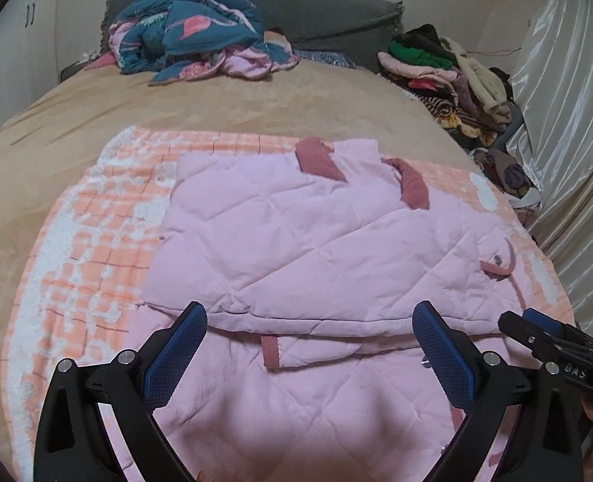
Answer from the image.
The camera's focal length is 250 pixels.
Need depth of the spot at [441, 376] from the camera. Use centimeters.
7.3

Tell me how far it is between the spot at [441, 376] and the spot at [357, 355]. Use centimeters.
12.9

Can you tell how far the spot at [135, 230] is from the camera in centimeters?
25.6

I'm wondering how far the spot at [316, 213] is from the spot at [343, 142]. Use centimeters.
26.5

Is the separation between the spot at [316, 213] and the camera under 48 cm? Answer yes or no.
Yes

